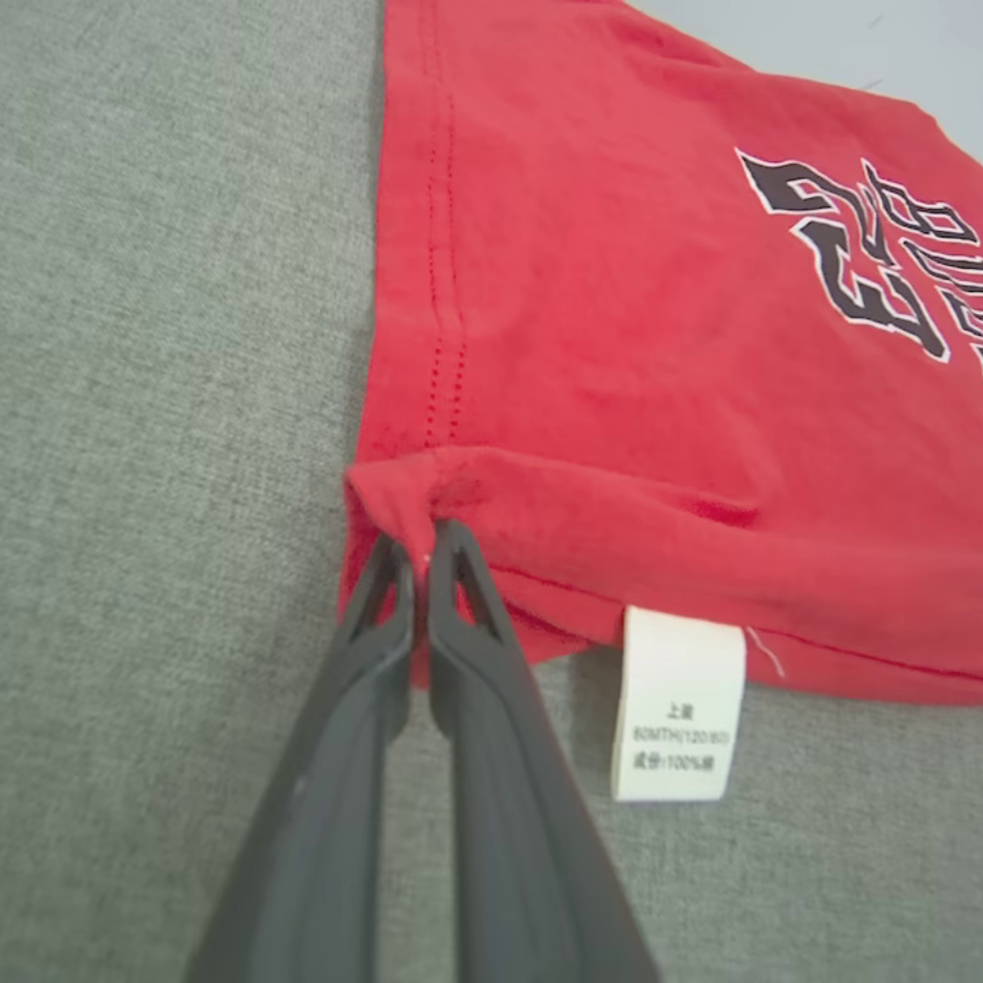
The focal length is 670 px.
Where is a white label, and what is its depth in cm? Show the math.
Pixel: (679, 703)
Edges: (671, 801), (688, 619)
Span in the image = sqrt((688 - 671)^2 + (801 - 619)^2) = 183 px
Physical span ≈ 3.1 cm
Depth = focal length * physical span / span in the image = 670 * 3.1 / 183 = 11.3 cm
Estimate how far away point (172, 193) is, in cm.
13.2
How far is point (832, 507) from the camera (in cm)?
15.5
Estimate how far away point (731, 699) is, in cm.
11.8
